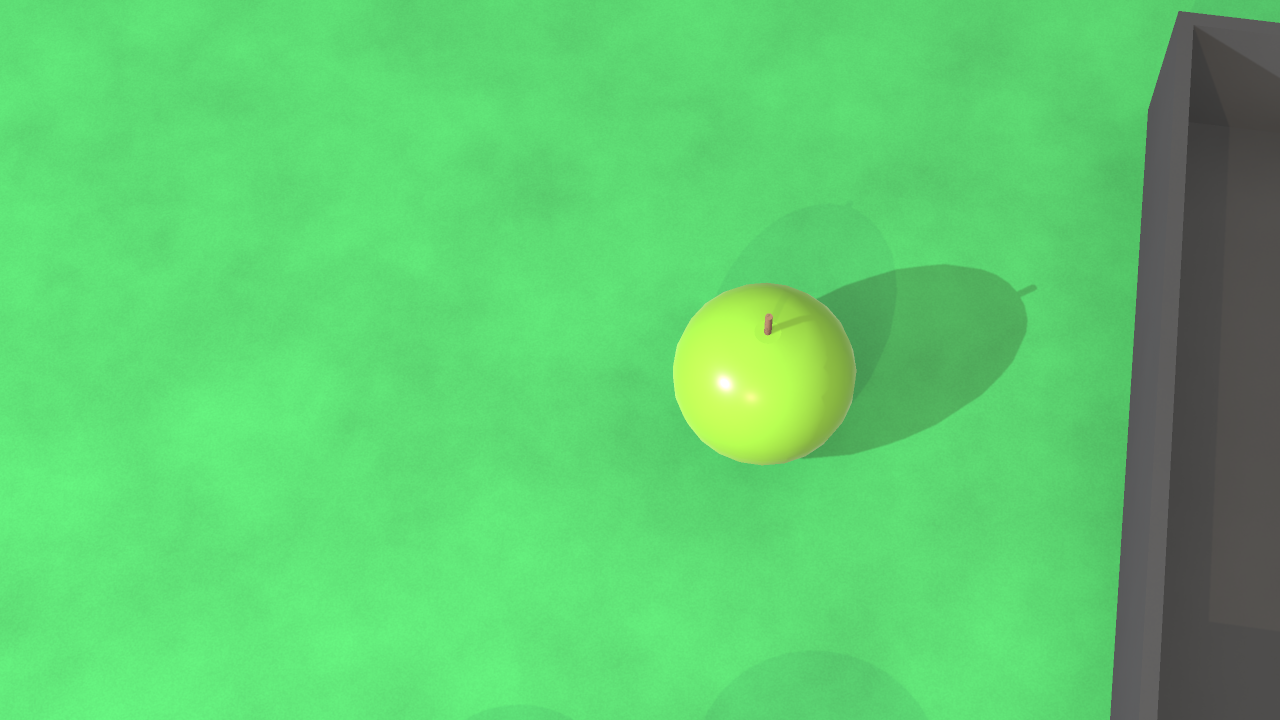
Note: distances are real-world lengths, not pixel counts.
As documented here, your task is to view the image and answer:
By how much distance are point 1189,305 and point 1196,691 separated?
148 mm

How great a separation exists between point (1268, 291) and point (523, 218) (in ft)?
0.889

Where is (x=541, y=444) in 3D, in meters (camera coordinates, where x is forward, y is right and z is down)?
(0.844, -0.034, 0.030)

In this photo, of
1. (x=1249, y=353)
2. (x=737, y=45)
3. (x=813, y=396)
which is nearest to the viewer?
(x=813, y=396)

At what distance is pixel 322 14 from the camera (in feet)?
3.069

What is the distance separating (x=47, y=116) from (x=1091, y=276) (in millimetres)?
394

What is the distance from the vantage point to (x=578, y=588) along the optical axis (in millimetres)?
817

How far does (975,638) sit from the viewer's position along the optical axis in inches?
31.80

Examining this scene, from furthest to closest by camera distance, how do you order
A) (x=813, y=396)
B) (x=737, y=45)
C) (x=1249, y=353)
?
(x=737, y=45)
(x=1249, y=353)
(x=813, y=396)

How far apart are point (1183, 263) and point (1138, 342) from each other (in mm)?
45

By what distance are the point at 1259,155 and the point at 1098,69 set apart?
6.9 centimetres

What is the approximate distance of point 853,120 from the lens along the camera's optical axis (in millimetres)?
910

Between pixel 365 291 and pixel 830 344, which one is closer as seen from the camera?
pixel 830 344

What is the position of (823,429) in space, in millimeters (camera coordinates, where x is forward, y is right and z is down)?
(808, 61, 23)

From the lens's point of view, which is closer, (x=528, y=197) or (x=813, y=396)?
(x=813, y=396)

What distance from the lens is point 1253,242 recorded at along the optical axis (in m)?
0.879

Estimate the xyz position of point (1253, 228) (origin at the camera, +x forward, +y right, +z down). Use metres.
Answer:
(0.882, 0.224, -0.048)

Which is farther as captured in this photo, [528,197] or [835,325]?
[528,197]

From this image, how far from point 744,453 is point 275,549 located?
0.537 ft

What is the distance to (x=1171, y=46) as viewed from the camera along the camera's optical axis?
865 millimetres

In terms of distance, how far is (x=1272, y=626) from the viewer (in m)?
0.806

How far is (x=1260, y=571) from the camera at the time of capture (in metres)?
0.816

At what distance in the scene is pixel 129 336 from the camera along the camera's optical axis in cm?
86.6
